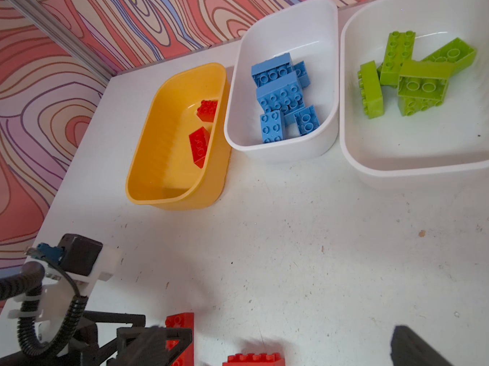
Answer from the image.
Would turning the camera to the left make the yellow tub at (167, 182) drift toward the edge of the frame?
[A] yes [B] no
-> B
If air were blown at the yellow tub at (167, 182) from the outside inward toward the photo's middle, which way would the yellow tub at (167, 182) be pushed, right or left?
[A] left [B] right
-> B
